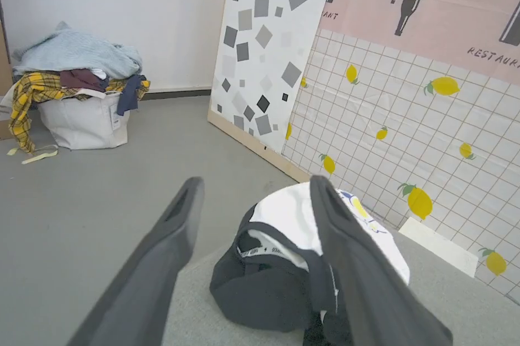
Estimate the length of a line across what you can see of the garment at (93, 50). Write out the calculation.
True span ≈ 44.9 cm
Endpoints: (25, 47), (138, 53)
Span in pixels = √((138 − 25)² + (53 − 47)²) = 113 px
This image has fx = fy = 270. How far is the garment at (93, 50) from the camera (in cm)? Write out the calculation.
Distance = focal length × true span ÷ span in pixels = 270 × 44.9 ÷ 113 = 107.3 cm
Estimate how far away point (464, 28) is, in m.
0.724
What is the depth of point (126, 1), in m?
1.397
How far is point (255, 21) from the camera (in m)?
1.212
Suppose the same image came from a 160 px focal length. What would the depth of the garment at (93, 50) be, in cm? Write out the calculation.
Distance = focal length × true span ÷ span in pixels = 160 × 44.9 ÷ 113 = 63.6 cm
